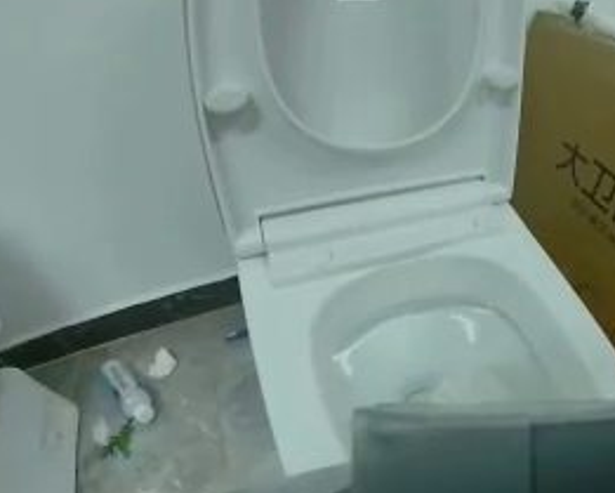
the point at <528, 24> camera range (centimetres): 59.9
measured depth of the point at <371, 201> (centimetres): 45.7
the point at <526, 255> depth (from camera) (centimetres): 39.0
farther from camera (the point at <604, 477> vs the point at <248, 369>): point at <248, 369>
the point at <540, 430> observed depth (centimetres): 4.6
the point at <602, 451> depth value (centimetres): 4.1
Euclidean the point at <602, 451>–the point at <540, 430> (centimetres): 1.4
